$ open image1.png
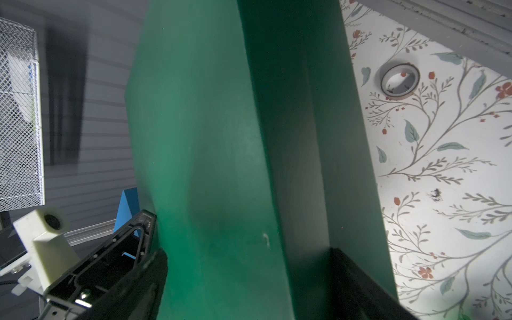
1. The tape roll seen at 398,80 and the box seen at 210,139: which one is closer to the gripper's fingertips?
The box
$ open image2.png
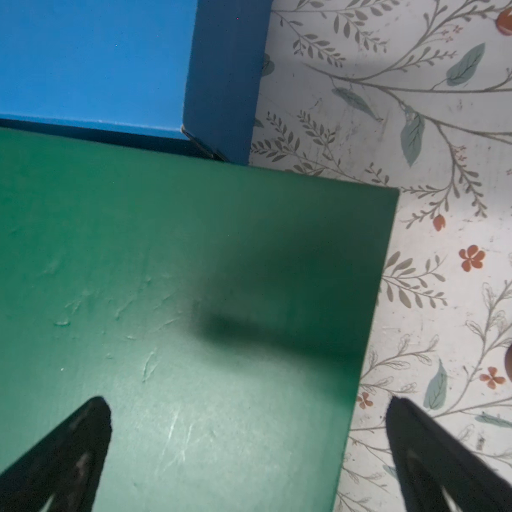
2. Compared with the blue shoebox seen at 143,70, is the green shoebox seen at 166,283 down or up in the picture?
Down
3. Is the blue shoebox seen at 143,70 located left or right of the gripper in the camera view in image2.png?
Left
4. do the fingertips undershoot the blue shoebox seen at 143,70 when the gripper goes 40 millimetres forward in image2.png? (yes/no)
Yes
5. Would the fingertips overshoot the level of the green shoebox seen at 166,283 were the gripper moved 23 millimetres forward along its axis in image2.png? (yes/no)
No
